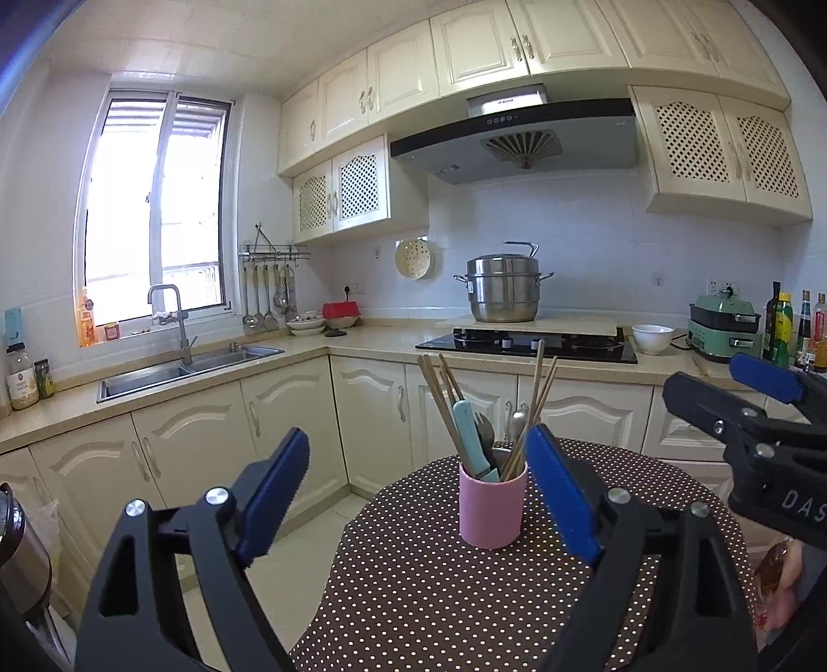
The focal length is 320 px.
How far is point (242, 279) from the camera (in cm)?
152.7
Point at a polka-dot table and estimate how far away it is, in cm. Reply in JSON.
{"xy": [439, 594], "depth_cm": 26.9}
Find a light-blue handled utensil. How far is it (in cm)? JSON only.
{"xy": [468, 437], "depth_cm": 36.3}
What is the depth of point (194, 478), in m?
0.828
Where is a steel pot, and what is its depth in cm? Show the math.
Pixel: (504, 290)
Endpoints: (469, 305), (539, 271)
Apparent span = √((539 - 469)² + (305 - 271)²) = 78 px
Physical span ≈ 29.0 cm
Depth = focal length · physical span / apparent span = 320 · 29.0 / 78 = 119.0 cm
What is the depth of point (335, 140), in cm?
131.0
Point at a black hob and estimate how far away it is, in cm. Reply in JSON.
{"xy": [527, 344], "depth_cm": 102.1}
